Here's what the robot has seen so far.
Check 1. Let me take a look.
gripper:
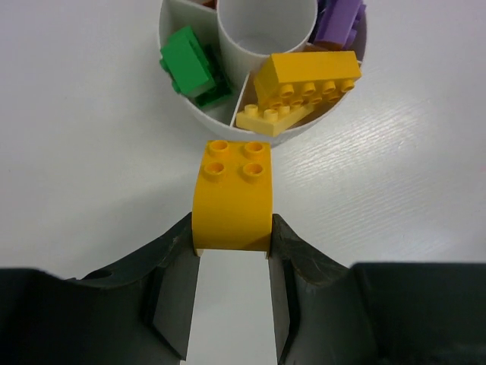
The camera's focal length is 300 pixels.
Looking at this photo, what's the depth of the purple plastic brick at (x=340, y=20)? 18.2cm
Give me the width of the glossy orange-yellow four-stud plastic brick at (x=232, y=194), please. 3.2cm
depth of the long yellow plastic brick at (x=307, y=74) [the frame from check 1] 17.9cm
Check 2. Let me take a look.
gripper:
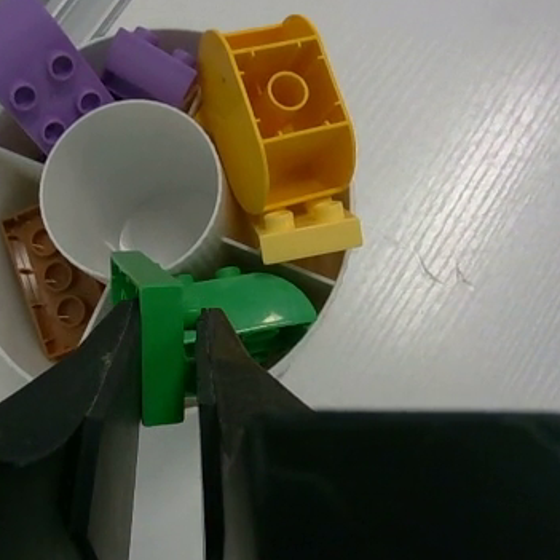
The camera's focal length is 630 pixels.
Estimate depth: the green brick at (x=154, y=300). 13.6cm
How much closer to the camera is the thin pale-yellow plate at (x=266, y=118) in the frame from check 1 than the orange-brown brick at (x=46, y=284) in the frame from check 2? 5.0cm
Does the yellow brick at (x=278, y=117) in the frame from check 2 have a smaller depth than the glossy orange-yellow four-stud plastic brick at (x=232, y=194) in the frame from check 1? no
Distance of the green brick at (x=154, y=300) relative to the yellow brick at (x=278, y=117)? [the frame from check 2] 8.0cm
